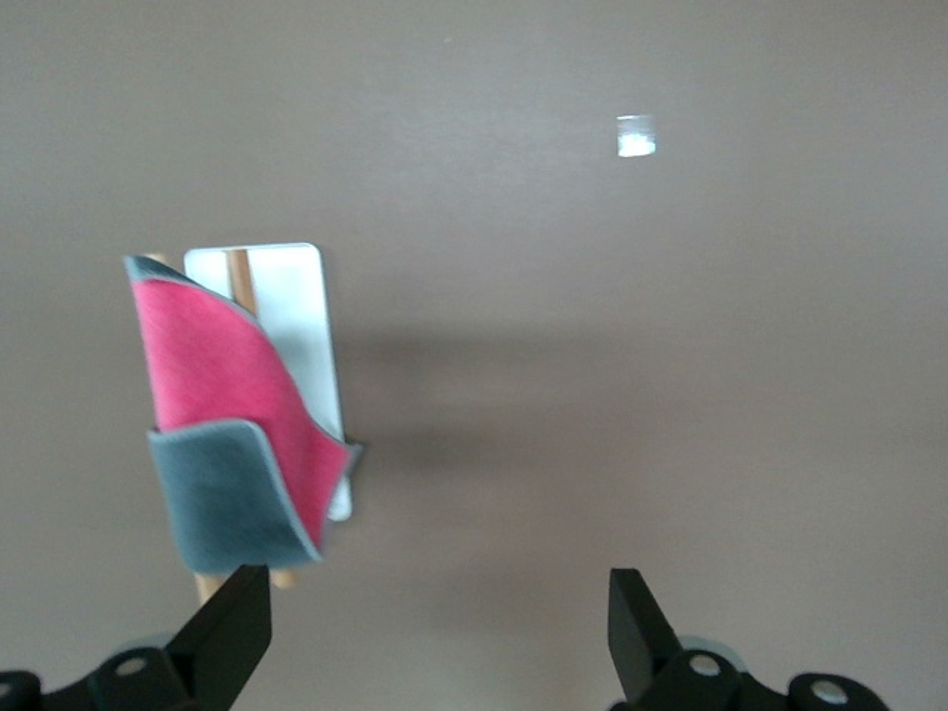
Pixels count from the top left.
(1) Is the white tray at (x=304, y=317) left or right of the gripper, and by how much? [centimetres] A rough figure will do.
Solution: 13 centimetres left.
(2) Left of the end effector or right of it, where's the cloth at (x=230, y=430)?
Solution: Left.
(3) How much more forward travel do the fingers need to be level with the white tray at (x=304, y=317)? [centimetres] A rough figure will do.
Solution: 32 centimetres.
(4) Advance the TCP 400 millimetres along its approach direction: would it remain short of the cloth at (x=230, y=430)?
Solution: No.
